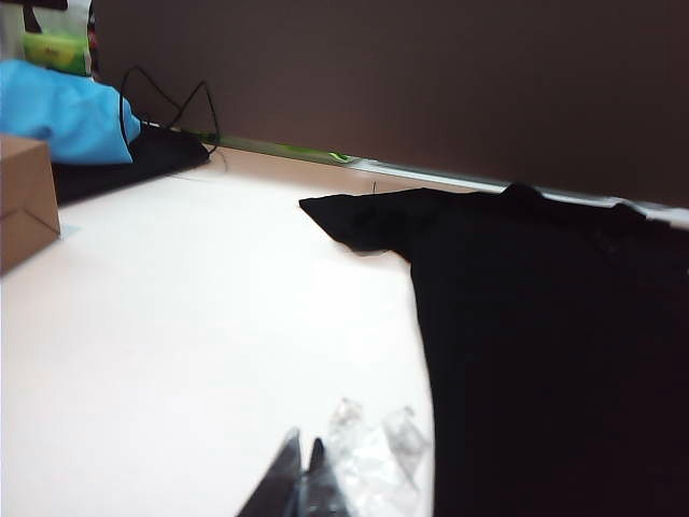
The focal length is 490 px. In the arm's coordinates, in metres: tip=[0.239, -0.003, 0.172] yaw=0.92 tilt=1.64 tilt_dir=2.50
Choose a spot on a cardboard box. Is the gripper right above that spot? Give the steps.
Cardboard box: pixel (25, 198)
Spot straight below the gripper: below the picture
Gap right in the picture ≈ -0.252 m
Gap up in the picture ≈ 0.315 m
Picture right, in the arm's axes = (cos(yaw), sin(yaw)) = (cos(0.92), sin(0.92)) = (0.606, 0.796)
Picture up, in the arm's axes = (-sin(yaw), cos(yaw)) = (-0.796, 0.606)
Move = gap right × picture right + gap up × picture up = -0.252 × (0.606, 0.796) + 0.315 × (-0.796, 0.606) = (-0.403, -0.010) m
Target = tip + move = (0.239, -0.003) + (-0.403, -0.010) = (-0.164, -0.013) m
Length of the move = √((-0.403)² + (-0.010)²) = 0.403 m
Lined up (within 0.02 m)? 0.403 ≥ 0.02, so no
